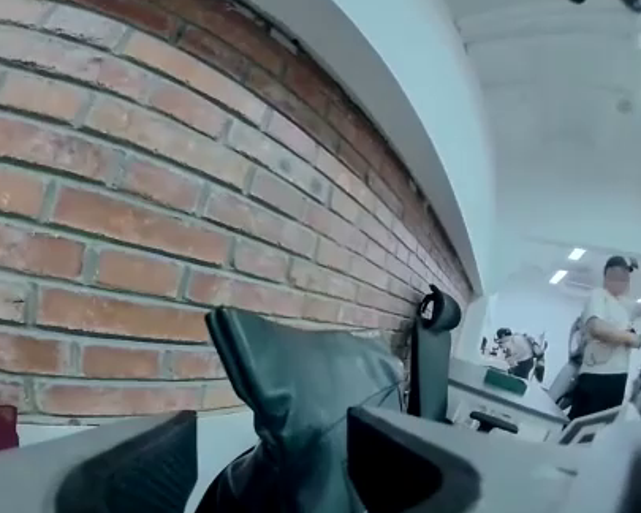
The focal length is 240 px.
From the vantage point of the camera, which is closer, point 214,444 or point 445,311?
point 214,444

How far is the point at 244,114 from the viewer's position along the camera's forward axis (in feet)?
1.129

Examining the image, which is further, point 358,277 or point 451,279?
point 451,279

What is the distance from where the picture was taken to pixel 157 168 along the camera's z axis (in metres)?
0.254

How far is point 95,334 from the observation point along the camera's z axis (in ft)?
0.640

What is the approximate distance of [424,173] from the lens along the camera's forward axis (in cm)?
70.9

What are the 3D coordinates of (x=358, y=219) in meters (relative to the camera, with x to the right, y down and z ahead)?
(0.092, -0.090, 0.589)

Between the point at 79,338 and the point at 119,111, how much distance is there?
0.918 ft

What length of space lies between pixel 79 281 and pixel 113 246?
0.186ft

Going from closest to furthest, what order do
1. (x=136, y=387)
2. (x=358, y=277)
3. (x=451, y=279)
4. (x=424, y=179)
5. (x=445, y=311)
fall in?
(x=136, y=387)
(x=358, y=277)
(x=424, y=179)
(x=445, y=311)
(x=451, y=279)

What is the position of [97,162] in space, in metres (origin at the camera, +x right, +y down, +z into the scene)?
(-0.244, -0.121, 0.198)

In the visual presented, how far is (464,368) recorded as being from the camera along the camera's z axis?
1436 millimetres

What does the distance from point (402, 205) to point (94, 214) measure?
785 millimetres

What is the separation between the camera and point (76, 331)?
0.584 feet

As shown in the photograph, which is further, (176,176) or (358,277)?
(358,277)

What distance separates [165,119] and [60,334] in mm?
298

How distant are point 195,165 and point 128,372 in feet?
0.967

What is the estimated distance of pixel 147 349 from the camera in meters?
0.244

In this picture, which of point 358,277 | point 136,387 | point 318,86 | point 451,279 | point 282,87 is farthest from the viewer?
point 451,279

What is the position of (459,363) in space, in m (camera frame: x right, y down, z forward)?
(1.061, 0.743, 1.584)

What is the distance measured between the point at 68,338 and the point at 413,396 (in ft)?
2.961

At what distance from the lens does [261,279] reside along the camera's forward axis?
0.384m

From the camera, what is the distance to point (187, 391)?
284 mm
